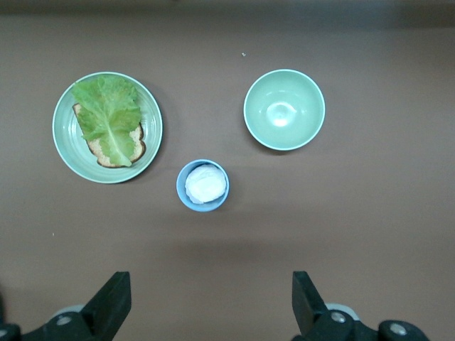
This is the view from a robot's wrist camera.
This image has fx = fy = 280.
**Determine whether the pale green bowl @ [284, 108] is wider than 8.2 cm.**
Yes

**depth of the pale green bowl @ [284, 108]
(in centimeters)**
Roughly 49.9 cm from the viewpoint.

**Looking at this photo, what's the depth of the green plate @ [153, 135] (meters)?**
Depth: 0.509 m.

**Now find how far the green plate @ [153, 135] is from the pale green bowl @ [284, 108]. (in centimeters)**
24.5 cm

